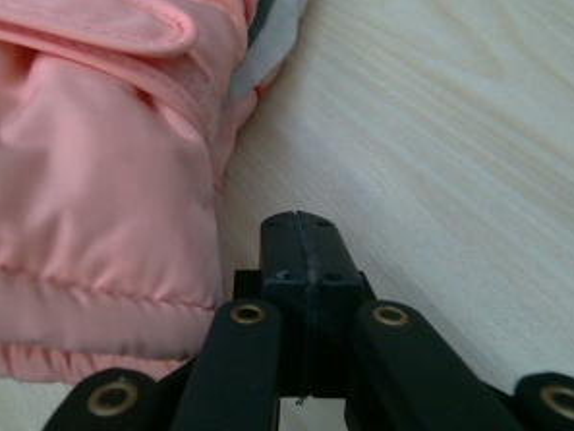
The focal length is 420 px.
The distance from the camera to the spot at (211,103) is 10.8 cm.
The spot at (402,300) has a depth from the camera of 13.3 cm.
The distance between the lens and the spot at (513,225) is 13.9 cm.
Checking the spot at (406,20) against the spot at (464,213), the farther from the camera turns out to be the spot at (406,20).
